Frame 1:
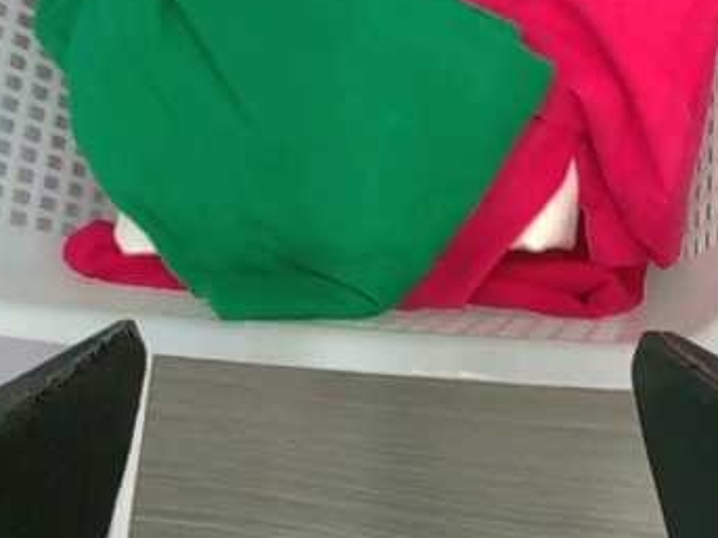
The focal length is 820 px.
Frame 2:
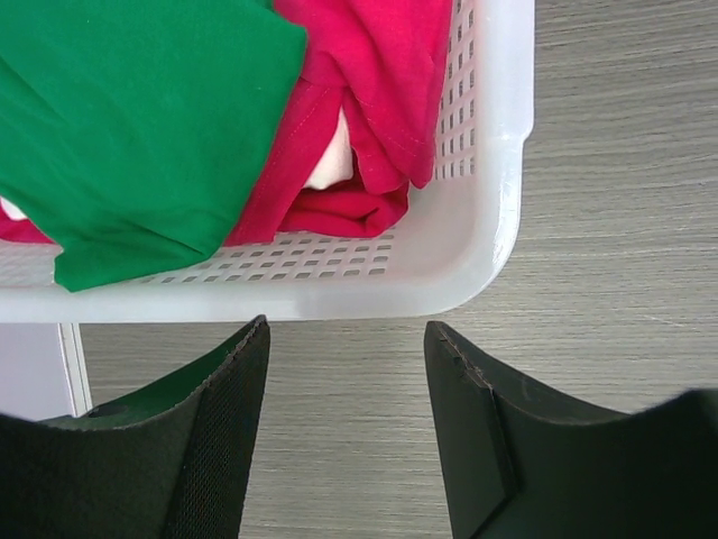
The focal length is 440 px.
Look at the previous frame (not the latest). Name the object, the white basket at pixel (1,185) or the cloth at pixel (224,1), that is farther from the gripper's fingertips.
the white basket

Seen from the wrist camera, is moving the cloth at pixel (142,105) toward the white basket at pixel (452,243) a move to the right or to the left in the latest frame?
right

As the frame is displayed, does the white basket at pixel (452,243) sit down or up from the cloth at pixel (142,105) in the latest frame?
down

